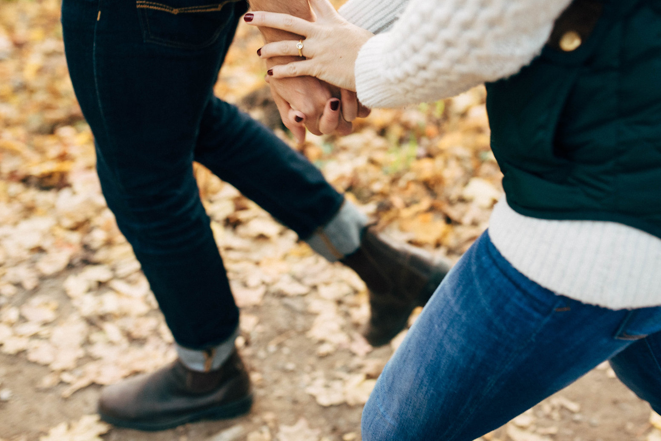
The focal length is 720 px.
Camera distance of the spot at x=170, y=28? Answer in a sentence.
The distance between the lens and the spot at x=170, y=28 is 0.94 m.

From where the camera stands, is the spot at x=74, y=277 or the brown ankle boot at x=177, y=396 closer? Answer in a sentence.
Depth-wise, of the spot at x=74, y=277 and the brown ankle boot at x=177, y=396, the nearer is the brown ankle boot at x=177, y=396.

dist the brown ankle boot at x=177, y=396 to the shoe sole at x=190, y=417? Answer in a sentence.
Between the brown ankle boot at x=177, y=396 and the shoe sole at x=190, y=417, the distance is 0.05 m.

